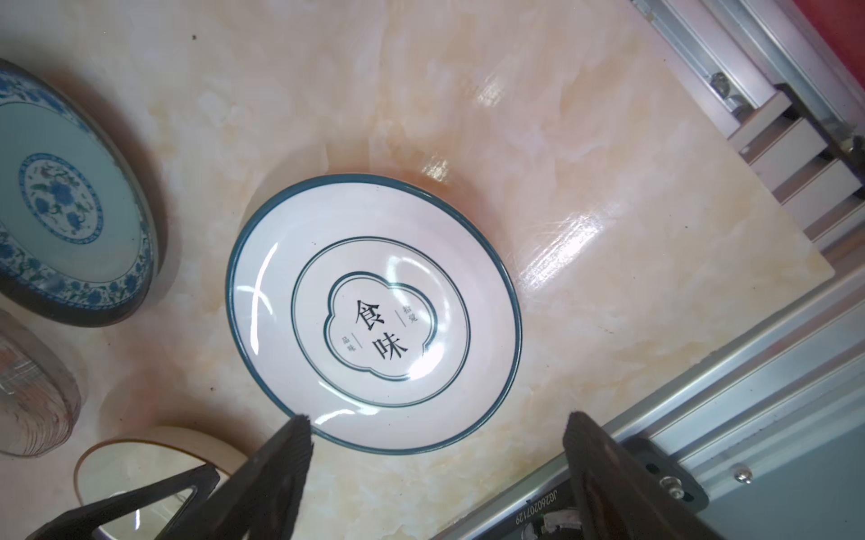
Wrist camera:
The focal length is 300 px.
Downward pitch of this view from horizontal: 66 degrees
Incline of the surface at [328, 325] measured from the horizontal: 2 degrees
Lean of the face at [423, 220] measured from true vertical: 61 degrees
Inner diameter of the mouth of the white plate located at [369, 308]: 16.9 centimetres
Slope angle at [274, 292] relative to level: 21 degrees
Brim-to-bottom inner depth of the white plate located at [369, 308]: 1.5 centimetres
